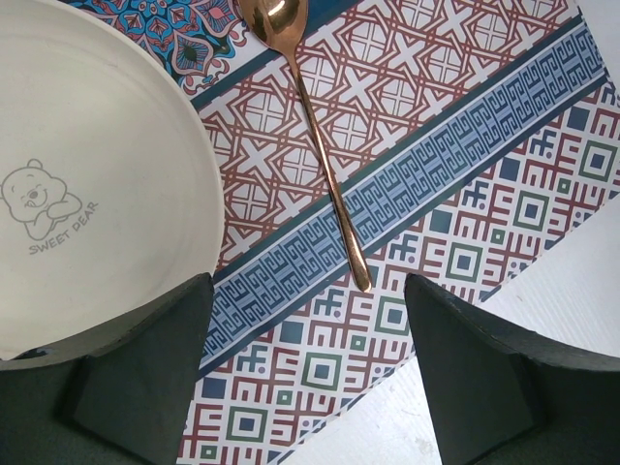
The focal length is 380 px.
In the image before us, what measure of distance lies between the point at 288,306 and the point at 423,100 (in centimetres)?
16.1

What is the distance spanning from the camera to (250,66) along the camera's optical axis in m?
0.224

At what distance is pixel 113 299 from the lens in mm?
225

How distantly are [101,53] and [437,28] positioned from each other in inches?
7.78

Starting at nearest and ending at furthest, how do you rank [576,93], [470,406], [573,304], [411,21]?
[470,406], [411,21], [576,93], [573,304]

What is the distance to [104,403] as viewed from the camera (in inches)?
2.88

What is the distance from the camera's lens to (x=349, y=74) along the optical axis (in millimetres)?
234

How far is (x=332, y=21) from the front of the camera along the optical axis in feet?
0.749

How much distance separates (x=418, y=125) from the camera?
0.813ft

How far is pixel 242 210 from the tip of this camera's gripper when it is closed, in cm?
10.2

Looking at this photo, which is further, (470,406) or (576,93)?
(576,93)

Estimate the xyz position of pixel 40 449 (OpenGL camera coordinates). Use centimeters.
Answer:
(-4.4, -3.4, -6.1)

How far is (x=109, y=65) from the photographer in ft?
0.653

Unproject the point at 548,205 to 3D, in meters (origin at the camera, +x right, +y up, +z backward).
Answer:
(0.173, 0.024, -0.275)

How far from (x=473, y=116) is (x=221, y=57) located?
16.6cm

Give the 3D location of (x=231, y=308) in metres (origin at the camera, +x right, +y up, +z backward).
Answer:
(-0.052, -0.045, -0.245)

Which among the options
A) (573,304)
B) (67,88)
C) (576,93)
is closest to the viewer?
(67,88)

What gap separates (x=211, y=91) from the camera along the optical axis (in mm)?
222

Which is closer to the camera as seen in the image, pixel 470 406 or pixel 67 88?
pixel 470 406

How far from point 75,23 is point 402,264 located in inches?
9.02

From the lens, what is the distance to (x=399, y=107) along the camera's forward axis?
0.244 m

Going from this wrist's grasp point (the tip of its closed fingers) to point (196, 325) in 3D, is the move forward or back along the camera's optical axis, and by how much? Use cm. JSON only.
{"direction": "back", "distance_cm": 2.1}

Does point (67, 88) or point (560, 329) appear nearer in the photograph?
point (67, 88)

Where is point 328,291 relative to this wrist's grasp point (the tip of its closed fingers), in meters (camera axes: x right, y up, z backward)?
(0.013, -0.018, -0.105)

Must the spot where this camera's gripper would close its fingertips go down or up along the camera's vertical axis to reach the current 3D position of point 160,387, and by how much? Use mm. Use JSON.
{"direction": "down", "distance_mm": 22}

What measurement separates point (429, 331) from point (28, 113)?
0.746 ft

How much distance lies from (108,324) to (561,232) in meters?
0.302
